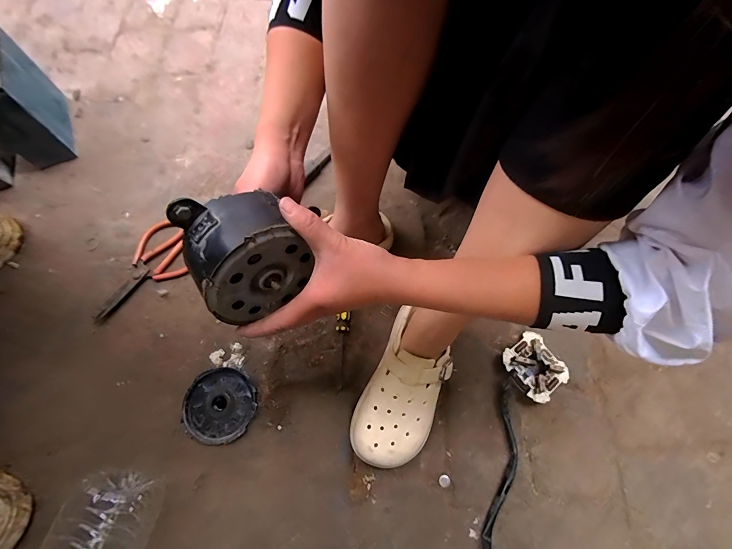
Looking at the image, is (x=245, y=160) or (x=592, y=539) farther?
(x=245, y=160)

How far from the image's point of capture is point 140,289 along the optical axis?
543 millimetres

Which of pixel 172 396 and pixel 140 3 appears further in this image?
pixel 140 3

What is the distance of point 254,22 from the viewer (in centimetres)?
78.1

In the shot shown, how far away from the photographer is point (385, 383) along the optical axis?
0.441 m

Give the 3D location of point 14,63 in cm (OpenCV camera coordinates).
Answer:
(-61.2, -36.9, 57.2)

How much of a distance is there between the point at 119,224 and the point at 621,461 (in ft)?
2.918

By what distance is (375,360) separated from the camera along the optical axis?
518mm

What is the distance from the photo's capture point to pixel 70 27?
776mm

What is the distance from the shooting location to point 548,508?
1.480 feet

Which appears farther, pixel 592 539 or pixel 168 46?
pixel 168 46

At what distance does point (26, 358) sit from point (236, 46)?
29.26 inches

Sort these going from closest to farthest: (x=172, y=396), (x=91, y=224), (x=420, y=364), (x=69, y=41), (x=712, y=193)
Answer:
1. (x=712, y=193)
2. (x=420, y=364)
3. (x=172, y=396)
4. (x=91, y=224)
5. (x=69, y=41)

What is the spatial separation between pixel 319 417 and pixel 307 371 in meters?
0.069

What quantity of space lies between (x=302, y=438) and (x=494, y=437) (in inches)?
10.96

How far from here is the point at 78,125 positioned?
2.152 feet

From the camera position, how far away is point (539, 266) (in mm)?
258

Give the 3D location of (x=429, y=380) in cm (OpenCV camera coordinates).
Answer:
(8.6, 14.3, 44.2)

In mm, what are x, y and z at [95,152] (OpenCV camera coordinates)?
(-522, -235, 633)

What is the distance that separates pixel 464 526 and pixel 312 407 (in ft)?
0.847

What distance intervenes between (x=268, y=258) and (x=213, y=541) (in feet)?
1.339

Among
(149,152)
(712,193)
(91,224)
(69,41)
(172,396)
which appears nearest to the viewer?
(712,193)

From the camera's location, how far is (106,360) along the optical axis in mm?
511
